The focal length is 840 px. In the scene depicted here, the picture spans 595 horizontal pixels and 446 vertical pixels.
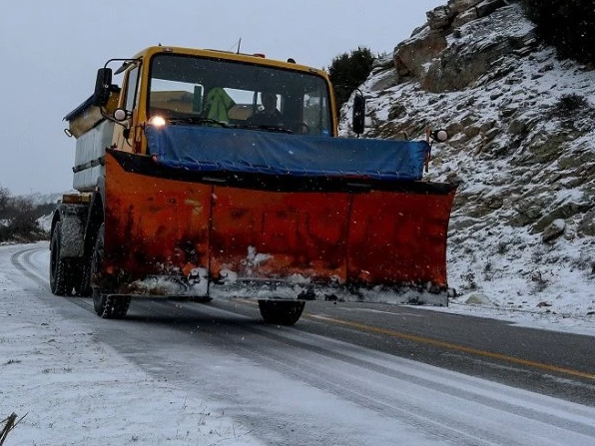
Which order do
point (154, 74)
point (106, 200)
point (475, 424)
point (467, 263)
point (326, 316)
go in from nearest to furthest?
point (475, 424)
point (106, 200)
point (154, 74)
point (326, 316)
point (467, 263)

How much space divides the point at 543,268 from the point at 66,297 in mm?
8132

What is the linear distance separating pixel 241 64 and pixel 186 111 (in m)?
0.87

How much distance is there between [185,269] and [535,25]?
1795 cm

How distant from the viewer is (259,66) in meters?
9.10

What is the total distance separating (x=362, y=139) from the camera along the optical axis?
7.78m

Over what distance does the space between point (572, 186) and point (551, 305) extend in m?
4.51

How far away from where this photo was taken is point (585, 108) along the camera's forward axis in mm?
18636

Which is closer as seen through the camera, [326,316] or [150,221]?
[150,221]

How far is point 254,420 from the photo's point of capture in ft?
14.1

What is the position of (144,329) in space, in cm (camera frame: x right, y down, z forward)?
(-151, 105, 824)

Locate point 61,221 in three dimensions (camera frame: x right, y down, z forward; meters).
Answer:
(-3.22, -0.03, 11.40)

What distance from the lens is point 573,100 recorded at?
62.5ft

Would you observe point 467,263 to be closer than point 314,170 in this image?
No

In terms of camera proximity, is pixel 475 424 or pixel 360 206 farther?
pixel 360 206

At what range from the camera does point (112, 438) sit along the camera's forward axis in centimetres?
387

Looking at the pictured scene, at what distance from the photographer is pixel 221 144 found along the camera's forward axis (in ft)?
24.2

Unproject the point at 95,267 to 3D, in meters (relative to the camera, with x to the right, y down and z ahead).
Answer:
(-1.95, 0.43, 8.08)

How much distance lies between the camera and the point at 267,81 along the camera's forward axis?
910 cm

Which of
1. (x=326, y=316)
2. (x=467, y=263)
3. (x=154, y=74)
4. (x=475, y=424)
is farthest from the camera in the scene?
(x=467, y=263)

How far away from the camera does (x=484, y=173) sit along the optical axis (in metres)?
19.6

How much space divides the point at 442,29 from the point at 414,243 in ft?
65.9

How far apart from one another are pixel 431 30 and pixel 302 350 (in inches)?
845
